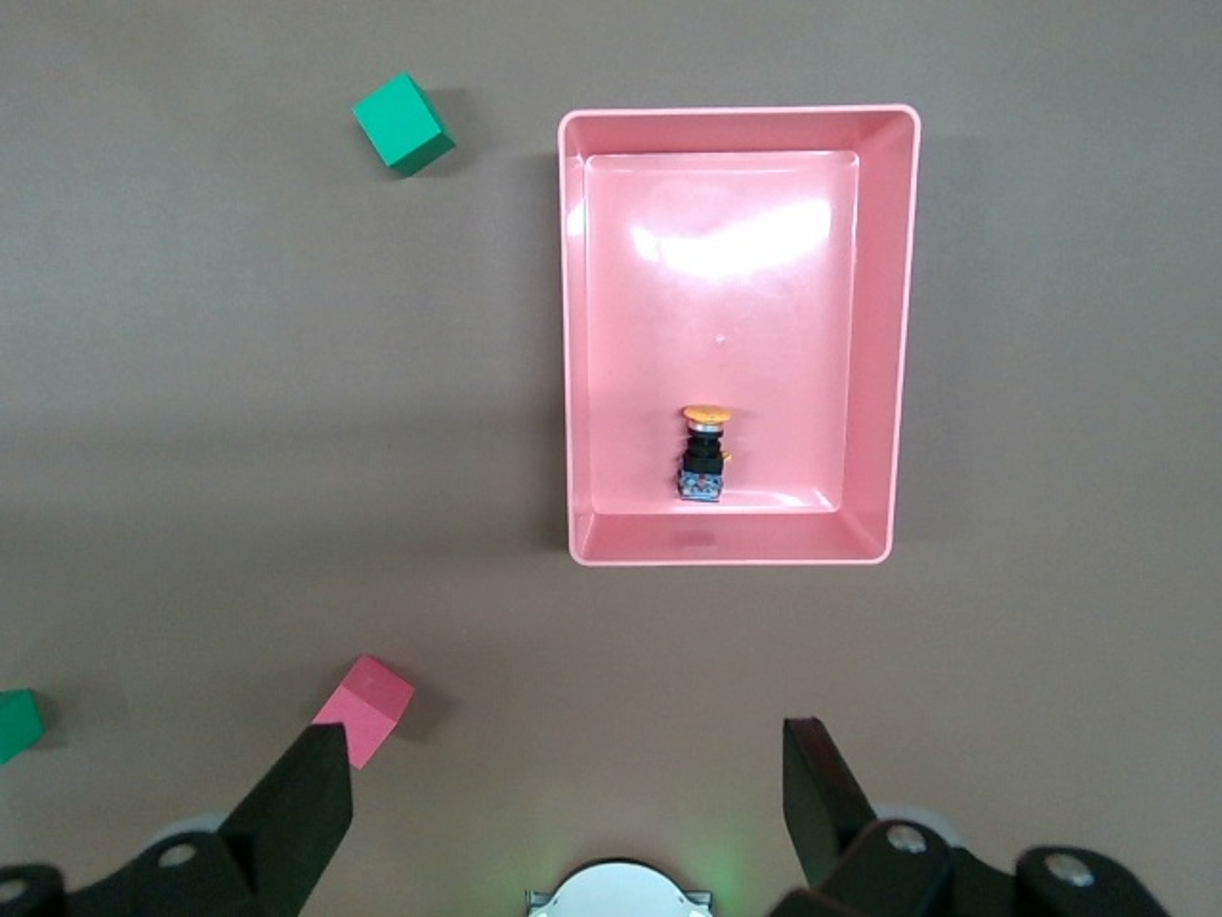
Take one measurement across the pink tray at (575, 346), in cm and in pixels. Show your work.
Real size ≈ 32.6 cm
Opposite edges: (738, 110), (746, 565)
Size in pixels = √((746 − 738)² + (565 − 110)²) = 455 px
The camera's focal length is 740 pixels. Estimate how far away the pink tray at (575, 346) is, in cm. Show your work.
Depth = focal length × real size ÷ size in pixels = 740 × 32.6 ÷ 455 = 53.0 cm
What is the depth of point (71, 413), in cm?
64.7
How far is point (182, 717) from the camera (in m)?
0.71
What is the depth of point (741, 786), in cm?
71.4
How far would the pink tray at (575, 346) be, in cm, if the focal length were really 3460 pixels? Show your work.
Depth = focal length × real size ÷ size in pixels = 3460 × 32.6 ÷ 455 = 247.9 cm
